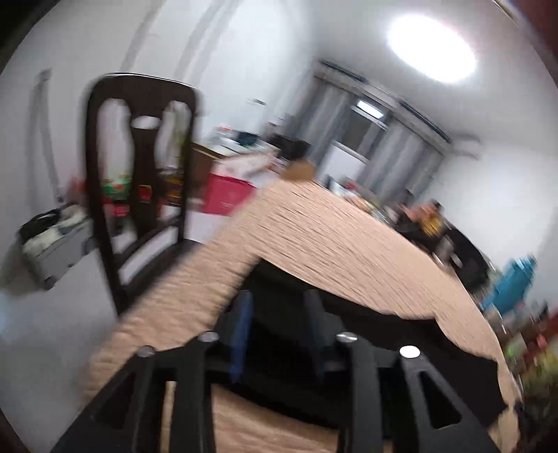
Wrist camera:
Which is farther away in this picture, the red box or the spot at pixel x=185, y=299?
The more distant is the red box.
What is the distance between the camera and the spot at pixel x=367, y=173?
I'd say 395cm.
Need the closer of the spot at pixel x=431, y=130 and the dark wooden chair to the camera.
The dark wooden chair is closer to the camera.
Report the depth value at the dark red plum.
The camera can't see the dark red plum from here.
